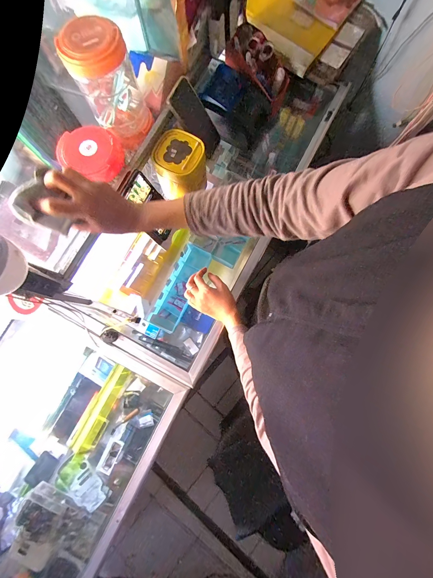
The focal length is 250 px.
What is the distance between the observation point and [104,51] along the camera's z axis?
0.39 meters

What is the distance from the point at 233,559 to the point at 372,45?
2.21m

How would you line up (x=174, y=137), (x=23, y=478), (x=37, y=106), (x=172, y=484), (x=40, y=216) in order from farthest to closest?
1. (x=172, y=484)
2. (x=37, y=106)
3. (x=23, y=478)
4. (x=174, y=137)
5. (x=40, y=216)

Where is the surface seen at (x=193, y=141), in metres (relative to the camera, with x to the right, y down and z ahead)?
(-0.052, -0.332, 0.555)

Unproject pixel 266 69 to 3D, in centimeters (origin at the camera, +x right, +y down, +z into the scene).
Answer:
(12.6, -55.9, 62.7)

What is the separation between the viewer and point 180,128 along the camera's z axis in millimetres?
565

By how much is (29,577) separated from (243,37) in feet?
4.73

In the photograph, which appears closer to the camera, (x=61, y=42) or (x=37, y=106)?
(x=61, y=42)

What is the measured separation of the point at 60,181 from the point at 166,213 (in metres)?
0.15

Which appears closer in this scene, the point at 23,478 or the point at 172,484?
the point at 23,478

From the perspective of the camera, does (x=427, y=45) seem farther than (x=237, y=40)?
Yes

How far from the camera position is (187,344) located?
0.72 meters

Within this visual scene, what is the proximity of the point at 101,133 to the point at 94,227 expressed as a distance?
0.23 metres

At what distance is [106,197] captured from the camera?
0.39 m

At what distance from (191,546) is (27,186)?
1799 mm

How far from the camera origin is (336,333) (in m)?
0.20

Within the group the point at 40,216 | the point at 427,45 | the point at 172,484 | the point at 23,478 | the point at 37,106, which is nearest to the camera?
the point at 40,216

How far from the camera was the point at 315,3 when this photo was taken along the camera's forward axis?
0.67 m

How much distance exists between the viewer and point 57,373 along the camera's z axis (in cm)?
98.6

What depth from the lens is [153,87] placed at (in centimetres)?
54.0

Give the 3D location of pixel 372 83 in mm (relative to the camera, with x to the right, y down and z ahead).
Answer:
(496, -654, 783)

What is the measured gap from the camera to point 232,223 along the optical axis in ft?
1.31

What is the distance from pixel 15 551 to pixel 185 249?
88.9 centimetres
